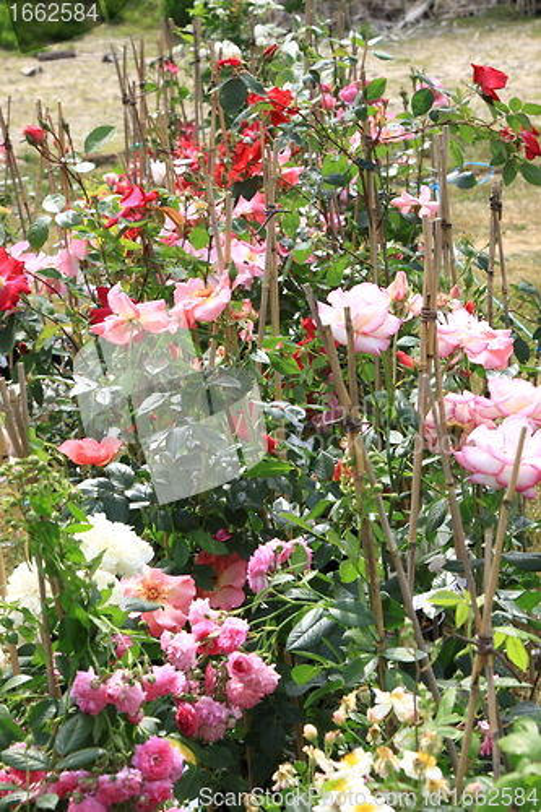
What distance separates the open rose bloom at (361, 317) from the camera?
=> Approx. 1.79 m.
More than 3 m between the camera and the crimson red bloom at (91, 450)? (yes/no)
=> No.
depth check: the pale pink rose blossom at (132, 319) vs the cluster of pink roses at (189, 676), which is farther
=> The pale pink rose blossom.
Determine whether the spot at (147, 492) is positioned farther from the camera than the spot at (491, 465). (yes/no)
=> Yes.
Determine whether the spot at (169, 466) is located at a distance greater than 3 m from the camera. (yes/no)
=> No.
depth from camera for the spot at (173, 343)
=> Approx. 2.19 m.
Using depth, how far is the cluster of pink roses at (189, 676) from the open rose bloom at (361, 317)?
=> Approx. 0.51 m.
